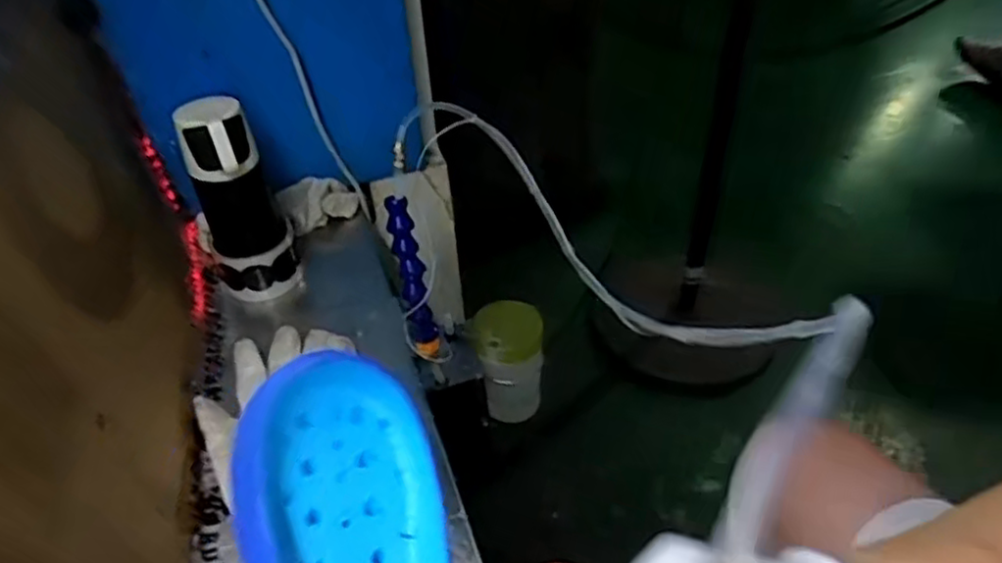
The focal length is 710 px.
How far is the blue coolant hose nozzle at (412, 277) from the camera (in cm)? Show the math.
Edges: (394, 195), (429, 357)
True size ≈ 15.1 cm
Size in pixels = √((429 - 394)² + (357 - 195)²) = 166 px
Distance from the camera = focal length · true size / size in pixels = 710 · 15.1 / 166 = 64.6 cm
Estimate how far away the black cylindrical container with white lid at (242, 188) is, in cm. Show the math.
Edges: (196, 99), (274, 299)
True size ≈ 20.9 cm
Size in pixels = √((274 - 196)² + (299 - 99)²) = 215 px
Distance from the camera = focal length · true size / size in pixels = 710 · 20.9 / 215 = 69.0 cm
